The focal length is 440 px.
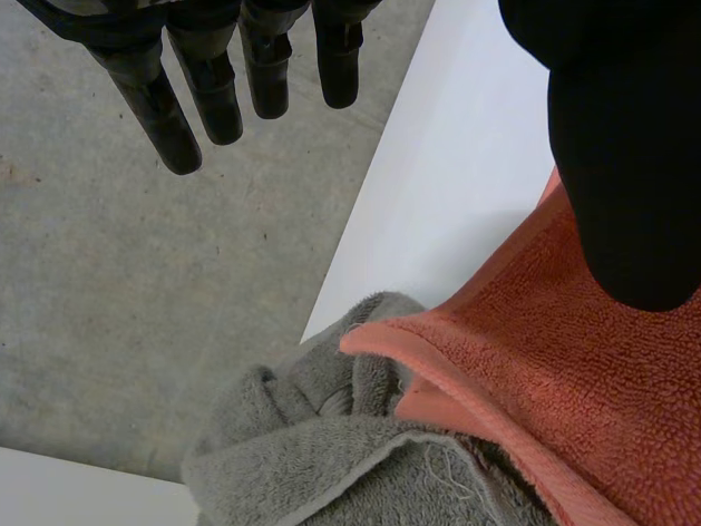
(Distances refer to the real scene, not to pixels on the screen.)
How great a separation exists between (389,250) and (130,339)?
37.0cm

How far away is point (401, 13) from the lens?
62.0cm

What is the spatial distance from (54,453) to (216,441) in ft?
1.361

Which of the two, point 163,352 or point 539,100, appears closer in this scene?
point 539,100

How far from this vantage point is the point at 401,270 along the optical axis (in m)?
0.376

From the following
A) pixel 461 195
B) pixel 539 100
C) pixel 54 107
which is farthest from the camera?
pixel 54 107

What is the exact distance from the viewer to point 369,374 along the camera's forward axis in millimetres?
250

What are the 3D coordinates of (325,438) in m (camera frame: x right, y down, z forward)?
(-0.011, 0.079, 0.196)

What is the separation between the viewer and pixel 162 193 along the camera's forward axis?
558 millimetres

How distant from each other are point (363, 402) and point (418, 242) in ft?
0.541

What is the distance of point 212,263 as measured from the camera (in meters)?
0.584

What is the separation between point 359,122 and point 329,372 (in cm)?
41.8

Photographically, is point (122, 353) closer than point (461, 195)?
No

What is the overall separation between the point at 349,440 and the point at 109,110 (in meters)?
0.526

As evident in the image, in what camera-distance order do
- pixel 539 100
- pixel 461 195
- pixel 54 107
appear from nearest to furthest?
1. pixel 539 100
2. pixel 461 195
3. pixel 54 107

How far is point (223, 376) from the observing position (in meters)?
0.603

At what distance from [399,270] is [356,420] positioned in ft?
0.669

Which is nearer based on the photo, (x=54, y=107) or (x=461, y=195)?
(x=461, y=195)

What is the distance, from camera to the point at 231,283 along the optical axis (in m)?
0.593

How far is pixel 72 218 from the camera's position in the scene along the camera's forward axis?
53.3 cm

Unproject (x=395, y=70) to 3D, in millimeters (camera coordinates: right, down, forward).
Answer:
(64, -275, 626)

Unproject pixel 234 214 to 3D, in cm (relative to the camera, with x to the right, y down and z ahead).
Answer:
(-15.5, -6.5, 58.6)

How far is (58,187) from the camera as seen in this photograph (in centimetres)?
52.5
